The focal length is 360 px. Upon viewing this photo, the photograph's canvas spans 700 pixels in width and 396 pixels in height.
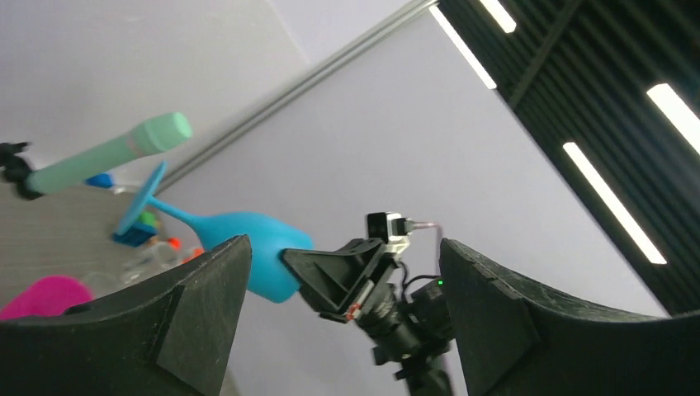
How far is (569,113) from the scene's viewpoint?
2.456m

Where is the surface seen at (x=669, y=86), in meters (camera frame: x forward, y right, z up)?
(1.678, 1.520, 0.535)

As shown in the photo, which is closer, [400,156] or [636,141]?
[400,156]

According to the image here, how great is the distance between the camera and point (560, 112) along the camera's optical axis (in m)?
2.555

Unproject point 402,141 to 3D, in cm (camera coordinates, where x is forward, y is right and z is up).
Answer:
(89.7, 13.2, 14.4)

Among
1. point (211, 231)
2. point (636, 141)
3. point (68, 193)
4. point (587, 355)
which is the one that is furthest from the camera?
point (636, 141)

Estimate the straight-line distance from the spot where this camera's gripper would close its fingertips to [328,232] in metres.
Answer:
0.765

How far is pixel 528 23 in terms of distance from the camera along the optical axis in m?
2.313

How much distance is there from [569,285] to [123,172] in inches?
43.18

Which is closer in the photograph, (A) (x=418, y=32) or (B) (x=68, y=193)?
(B) (x=68, y=193)

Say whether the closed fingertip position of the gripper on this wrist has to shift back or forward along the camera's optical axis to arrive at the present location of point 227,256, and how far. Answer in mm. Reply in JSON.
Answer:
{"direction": "back", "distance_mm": 29}

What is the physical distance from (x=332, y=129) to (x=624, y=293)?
769mm

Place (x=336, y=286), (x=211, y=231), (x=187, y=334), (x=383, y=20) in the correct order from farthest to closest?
(x=383, y=20) → (x=336, y=286) → (x=211, y=231) → (x=187, y=334)

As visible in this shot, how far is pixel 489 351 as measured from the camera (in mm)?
95

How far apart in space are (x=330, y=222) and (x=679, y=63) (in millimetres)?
1782

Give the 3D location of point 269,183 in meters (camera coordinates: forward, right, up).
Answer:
(0.957, -0.216, 0.041)

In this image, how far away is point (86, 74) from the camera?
1.989 ft

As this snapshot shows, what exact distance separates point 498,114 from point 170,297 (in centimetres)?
90.0

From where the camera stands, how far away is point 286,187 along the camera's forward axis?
0.947 meters

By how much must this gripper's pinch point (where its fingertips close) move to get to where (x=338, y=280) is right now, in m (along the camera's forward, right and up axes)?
(0.232, -0.009, -0.069)

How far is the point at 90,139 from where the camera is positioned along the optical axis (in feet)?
2.412

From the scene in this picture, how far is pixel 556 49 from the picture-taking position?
2.222m

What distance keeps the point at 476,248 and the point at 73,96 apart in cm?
86.9

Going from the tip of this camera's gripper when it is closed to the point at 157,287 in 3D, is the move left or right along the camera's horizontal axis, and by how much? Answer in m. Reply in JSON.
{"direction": "left", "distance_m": 0.045}

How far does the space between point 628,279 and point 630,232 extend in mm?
2198

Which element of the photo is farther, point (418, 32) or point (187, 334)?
point (418, 32)

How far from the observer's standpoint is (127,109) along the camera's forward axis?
0.721 metres
